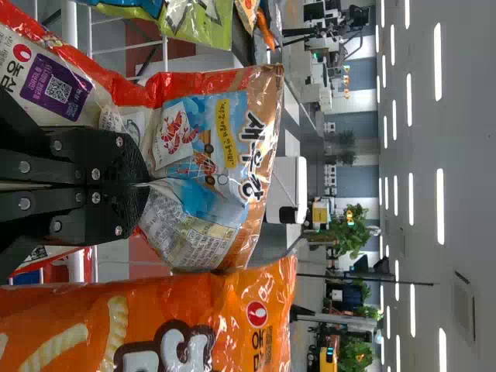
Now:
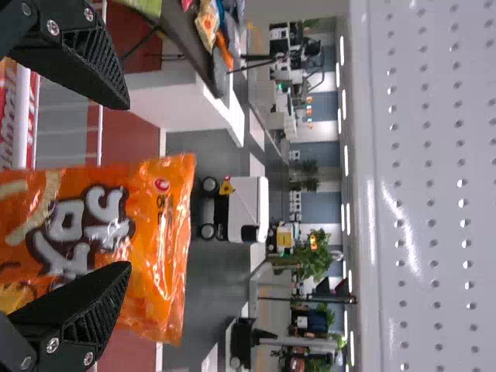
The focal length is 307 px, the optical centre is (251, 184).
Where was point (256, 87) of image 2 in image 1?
[290, 59]
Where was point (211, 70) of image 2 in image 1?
[252, 54]
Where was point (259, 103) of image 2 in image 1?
[293, 76]
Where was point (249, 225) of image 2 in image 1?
[288, 207]
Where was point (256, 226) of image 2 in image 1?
[295, 208]
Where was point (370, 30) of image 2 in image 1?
out of view
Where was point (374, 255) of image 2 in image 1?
out of view
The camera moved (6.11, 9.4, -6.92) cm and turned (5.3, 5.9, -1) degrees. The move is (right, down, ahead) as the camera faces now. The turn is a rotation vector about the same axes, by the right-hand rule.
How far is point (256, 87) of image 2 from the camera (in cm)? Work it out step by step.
Same point in image 1: (290, 59)
Lens distortion: small
Without the rotation = (290, 59) rotated by (-5.3, -5.9, 1) degrees = (259, 92)
Disparity in y = 92 − 87 = 5 px, too small to triangulate
Depth ≈ 605.6 cm
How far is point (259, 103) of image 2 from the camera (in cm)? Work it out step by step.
Same point in image 1: (293, 76)
Lens distortion: small
Without the rotation = (293, 76) rotated by (-5.3, -5.9, 1) degrees = (262, 108)
Disparity in y = 108 − 103 = 5 px, too small to triangulate
Depth ≈ 614.7 cm
